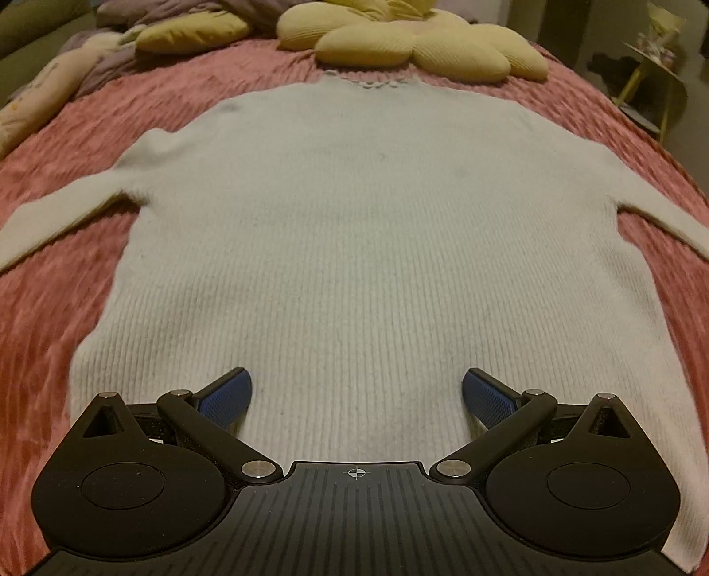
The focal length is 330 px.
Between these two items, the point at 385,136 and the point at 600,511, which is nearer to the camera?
the point at 600,511

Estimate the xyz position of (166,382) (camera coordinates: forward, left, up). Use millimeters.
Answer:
(133, 88, -42)

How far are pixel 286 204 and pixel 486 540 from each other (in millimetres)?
209

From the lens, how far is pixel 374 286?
0.566 ft

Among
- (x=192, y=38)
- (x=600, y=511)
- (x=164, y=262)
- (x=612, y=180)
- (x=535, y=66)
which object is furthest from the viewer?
(x=192, y=38)

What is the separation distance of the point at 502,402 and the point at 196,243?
0.596 ft

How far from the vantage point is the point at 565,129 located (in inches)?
12.41

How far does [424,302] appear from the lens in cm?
16.7

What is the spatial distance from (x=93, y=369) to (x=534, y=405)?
186mm

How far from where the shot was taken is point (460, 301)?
16.9cm

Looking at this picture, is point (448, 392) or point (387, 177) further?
point (387, 177)

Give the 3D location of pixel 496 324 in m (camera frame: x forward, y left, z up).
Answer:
(0.161, -0.073, -0.016)

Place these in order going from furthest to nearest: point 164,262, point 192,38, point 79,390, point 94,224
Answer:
point 192,38, point 94,224, point 164,262, point 79,390

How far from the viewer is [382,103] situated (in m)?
0.323

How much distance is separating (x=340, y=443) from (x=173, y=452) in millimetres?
75

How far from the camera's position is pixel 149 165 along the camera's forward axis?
25.7cm

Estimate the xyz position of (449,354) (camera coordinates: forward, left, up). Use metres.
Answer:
(0.150, -0.044, -0.029)

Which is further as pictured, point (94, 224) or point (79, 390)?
point (94, 224)

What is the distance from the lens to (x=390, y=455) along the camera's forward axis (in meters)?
0.122

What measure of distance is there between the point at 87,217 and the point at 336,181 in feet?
0.740

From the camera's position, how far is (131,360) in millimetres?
133

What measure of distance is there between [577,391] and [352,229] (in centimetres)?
15.9

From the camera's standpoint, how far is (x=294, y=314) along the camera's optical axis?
0.159m
